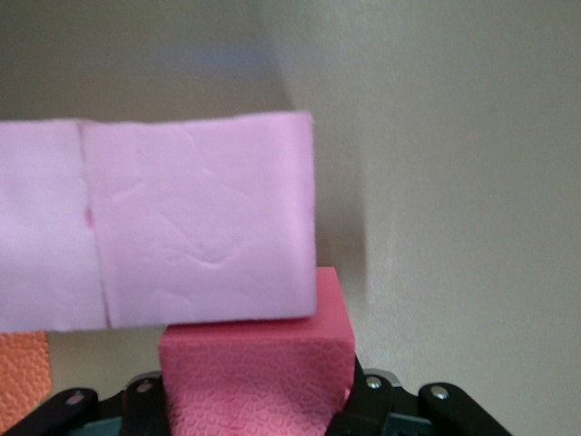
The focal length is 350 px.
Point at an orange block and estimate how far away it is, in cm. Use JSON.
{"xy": [24, 367], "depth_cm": 15.8}
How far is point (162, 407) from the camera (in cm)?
9.9
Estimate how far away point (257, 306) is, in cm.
9.6
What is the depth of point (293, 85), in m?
0.151
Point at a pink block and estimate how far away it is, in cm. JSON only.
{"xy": [267, 377], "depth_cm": 9.8}
